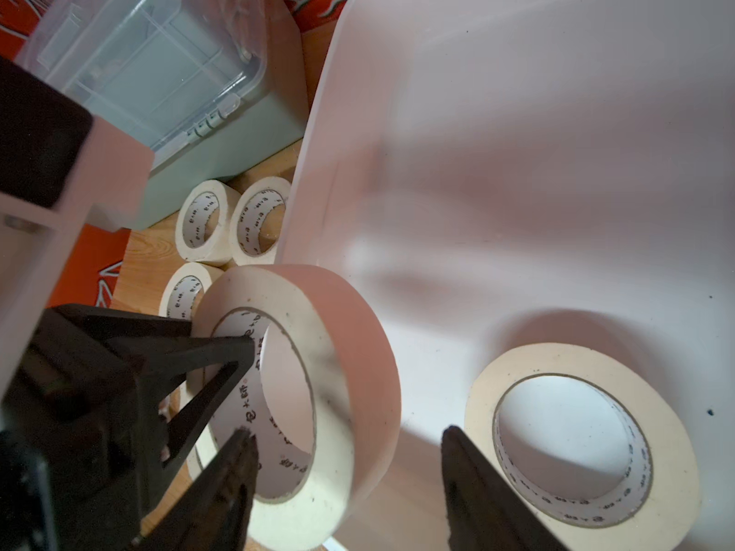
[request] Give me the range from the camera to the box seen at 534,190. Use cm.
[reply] About 27.7 cm.
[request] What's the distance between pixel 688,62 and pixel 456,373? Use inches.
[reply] About 11.2 in.
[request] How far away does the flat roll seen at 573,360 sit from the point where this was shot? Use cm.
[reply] About 21.0 cm.
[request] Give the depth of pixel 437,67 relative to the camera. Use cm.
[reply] About 34.8 cm.
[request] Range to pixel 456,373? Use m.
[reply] About 0.273 m.
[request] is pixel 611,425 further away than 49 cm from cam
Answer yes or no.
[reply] No.
